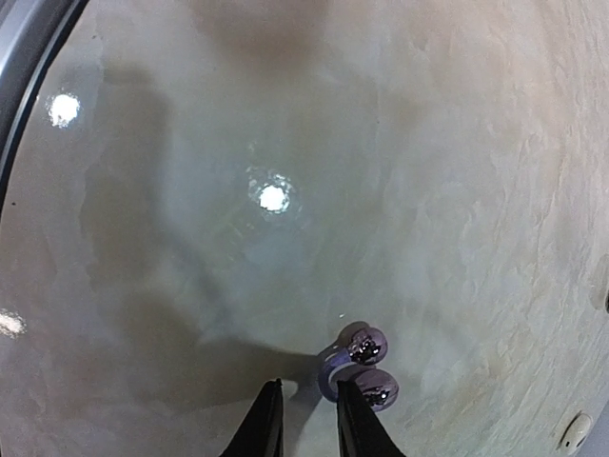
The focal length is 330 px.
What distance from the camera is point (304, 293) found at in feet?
0.316

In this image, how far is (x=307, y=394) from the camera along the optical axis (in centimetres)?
10.3

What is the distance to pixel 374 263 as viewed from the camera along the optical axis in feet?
0.339

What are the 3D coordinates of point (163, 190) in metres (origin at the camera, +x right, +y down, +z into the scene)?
(-0.037, -0.009, 0.079)

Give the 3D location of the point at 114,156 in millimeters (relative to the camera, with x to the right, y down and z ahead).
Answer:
(-49, -18, 73)

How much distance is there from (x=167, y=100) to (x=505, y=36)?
0.477 ft

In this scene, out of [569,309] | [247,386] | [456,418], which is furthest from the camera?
[569,309]

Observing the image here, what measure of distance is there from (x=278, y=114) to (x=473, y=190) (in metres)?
0.080

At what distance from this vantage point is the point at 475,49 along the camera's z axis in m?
0.107

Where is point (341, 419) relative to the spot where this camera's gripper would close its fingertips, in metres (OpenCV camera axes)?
(0.010, 0.008, -0.004)

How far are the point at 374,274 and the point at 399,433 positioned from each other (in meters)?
0.084

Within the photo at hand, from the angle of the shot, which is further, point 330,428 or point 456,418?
point 456,418

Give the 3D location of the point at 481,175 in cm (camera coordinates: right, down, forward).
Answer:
(7.0, -2.0, 11.6)

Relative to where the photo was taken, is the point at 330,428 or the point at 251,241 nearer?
the point at 251,241

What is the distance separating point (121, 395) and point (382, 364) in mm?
92

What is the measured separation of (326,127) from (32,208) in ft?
0.285

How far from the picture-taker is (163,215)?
0.261 feet

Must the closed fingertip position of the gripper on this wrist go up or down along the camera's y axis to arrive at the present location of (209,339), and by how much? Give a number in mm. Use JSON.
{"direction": "up", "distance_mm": 20}

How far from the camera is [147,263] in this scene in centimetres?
8.0

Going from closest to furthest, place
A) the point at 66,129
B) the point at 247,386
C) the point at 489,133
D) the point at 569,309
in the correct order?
the point at 66,129, the point at 247,386, the point at 489,133, the point at 569,309

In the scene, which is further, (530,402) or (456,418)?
(530,402)

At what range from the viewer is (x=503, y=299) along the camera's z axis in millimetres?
133

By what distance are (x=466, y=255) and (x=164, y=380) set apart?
0.386ft

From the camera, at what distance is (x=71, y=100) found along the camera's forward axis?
6.6 cm

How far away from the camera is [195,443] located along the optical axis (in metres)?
0.091

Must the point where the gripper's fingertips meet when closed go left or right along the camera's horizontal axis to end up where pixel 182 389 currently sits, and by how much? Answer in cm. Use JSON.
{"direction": "left", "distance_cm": 4.0}

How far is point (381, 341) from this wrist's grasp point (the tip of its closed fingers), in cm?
3.1
